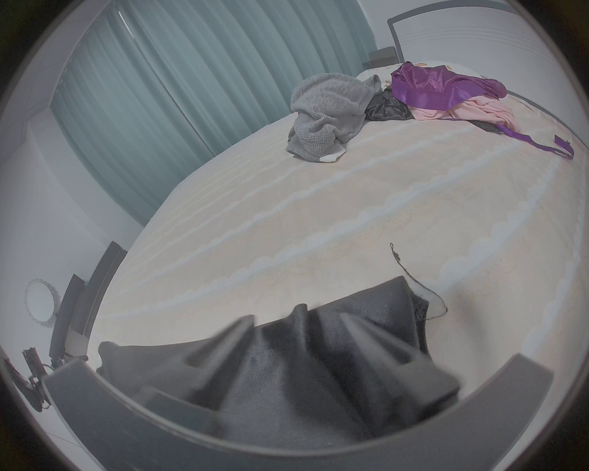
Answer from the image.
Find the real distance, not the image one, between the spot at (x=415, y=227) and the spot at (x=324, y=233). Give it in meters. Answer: approx. 0.08 meters
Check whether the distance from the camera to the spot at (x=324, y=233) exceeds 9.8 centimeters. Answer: yes
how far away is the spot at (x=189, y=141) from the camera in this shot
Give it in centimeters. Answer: approx. 114 centimeters
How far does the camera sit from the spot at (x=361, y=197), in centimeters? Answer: approx. 15 centimeters
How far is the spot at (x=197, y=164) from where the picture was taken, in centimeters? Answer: approx. 131 centimeters
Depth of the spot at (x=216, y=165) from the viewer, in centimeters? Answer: approx. 68 centimeters
